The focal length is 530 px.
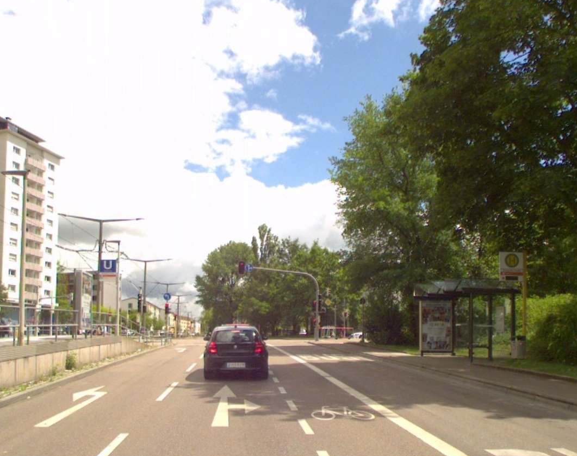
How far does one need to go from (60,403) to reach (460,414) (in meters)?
7.16

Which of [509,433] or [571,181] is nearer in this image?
[509,433]

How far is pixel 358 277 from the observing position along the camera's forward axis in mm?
26999

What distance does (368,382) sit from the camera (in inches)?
501

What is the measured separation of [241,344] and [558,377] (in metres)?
7.47

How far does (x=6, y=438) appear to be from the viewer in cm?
624

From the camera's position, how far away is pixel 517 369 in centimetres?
1427

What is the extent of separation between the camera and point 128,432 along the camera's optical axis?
676 centimetres

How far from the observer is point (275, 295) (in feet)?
254

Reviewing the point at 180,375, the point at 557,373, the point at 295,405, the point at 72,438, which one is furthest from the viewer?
the point at 180,375

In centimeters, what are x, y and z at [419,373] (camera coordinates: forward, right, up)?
(1498, 369, -413)

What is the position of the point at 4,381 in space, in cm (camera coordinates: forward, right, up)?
(1008, -591, -310)

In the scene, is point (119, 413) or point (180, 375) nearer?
point (119, 413)

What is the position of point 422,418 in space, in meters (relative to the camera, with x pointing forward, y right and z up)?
(7.95, 2.04, -2.90)

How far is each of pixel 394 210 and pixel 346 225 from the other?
13.5 ft

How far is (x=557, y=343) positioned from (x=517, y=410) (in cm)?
1050

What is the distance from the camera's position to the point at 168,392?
425 inches

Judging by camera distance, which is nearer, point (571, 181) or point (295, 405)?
point (295, 405)

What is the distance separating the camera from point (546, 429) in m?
7.26

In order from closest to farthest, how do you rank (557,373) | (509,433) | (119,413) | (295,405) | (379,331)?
1. (509,433)
2. (119,413)
3. (295,405)
4. (557,373)
5. (379,331)

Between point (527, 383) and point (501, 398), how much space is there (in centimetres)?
140

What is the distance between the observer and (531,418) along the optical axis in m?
8.10

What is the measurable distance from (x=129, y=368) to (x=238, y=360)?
17.5 ft
